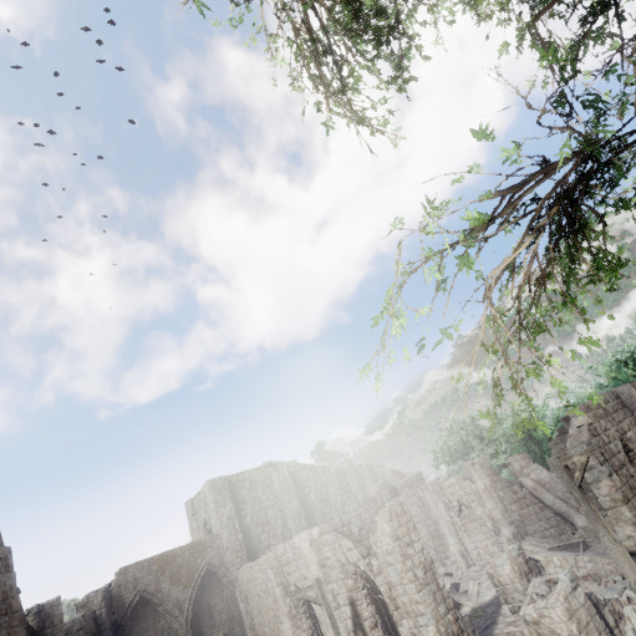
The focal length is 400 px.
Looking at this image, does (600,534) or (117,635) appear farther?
(117,635)

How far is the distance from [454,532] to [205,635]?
17694 mm

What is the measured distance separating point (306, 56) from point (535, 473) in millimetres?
27280

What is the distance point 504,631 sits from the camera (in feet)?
47.4

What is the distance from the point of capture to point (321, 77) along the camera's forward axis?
144 inches

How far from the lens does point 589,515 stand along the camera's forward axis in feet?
34.5

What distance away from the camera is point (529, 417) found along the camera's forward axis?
3409 cm

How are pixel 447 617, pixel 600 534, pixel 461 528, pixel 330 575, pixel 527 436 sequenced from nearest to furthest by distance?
pixel 600 534
pixel 447 617
pixel 330 575
pixel 461 528
pixel 527 436

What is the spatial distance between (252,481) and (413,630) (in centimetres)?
1759

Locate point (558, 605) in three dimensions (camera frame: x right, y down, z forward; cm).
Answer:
(606, 730, 983)

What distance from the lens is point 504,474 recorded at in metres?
35.5

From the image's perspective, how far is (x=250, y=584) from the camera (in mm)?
22996

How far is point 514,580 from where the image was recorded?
51.2 feet

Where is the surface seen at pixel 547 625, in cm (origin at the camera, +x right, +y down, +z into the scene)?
(591, 799, 1003)

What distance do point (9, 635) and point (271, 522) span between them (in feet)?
54.1

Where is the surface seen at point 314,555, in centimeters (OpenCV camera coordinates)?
(-19, 1087, 1756)

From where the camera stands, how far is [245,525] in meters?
26.6

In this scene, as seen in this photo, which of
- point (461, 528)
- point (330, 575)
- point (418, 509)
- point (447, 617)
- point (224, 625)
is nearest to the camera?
point (447, 617)

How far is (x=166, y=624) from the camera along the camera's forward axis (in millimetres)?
20825

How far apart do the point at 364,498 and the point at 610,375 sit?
21.4m

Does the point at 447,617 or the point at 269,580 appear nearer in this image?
the point at 447,617

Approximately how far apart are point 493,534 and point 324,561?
1476 cm

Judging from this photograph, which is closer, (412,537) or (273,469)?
(412,537)
